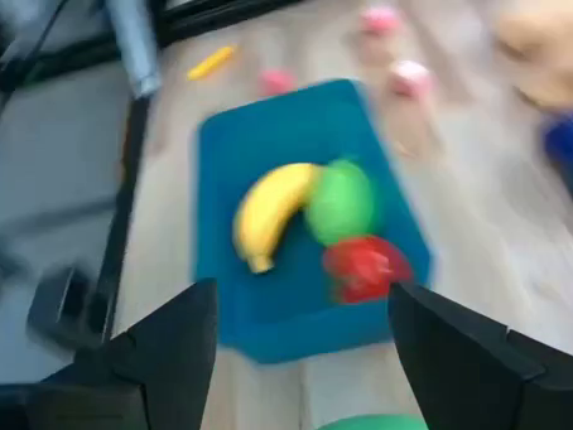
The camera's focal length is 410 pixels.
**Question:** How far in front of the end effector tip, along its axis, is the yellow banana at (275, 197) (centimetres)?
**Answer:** Looks like 18.7 cm.

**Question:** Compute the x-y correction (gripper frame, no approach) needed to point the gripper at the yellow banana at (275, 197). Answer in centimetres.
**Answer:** To line the gripper up with the yellow banana at (275, 197) in its own frame, it should move 1.1 cm left and 2.9 cm down.

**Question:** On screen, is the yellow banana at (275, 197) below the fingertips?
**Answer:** No.

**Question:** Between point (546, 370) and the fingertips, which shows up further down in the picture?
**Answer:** In the picture, point (546, 370) appears further down.

